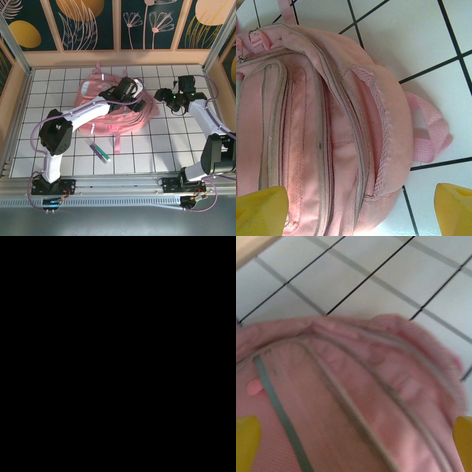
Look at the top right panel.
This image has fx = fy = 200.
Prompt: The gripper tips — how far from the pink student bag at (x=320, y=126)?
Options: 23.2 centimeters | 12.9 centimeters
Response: 12.9 centimeters

